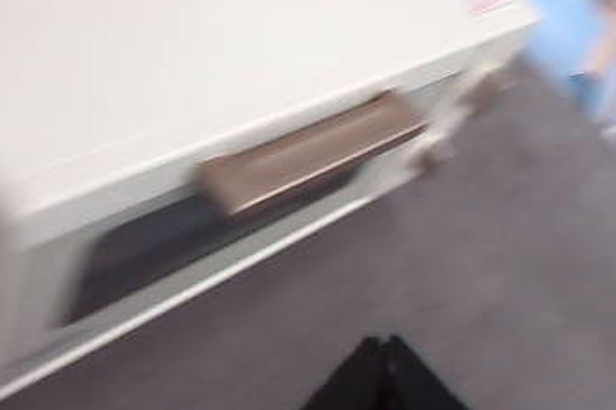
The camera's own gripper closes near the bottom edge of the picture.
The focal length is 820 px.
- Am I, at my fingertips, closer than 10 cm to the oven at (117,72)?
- no
